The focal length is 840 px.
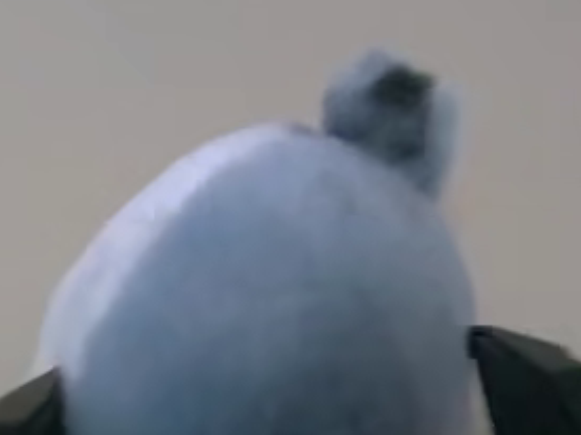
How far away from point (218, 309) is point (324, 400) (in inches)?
0.80

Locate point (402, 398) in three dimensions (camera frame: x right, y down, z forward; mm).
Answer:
(17, 28, 126)

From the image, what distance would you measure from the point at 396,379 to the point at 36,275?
0.274 ft

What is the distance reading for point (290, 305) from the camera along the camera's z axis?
0.393 ft

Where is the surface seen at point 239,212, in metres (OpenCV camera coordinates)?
(-0.008, -0.001, 0.125)

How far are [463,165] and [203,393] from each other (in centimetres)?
11.8

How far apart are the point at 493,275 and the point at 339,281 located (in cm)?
9.2

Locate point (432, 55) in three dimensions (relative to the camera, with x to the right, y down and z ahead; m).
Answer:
(0.037, -0.041, 0.224)

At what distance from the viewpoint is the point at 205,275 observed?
12.2 centimetres

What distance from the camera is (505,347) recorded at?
116 mm

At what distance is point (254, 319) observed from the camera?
0.391 ft

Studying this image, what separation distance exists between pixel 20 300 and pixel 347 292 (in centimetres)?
7.9

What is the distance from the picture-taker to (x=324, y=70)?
0.697ft

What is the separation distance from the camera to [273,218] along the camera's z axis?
124 mm

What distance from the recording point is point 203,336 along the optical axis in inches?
4.70

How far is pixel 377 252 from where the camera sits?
0.418ft

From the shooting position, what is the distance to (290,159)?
13.1cm
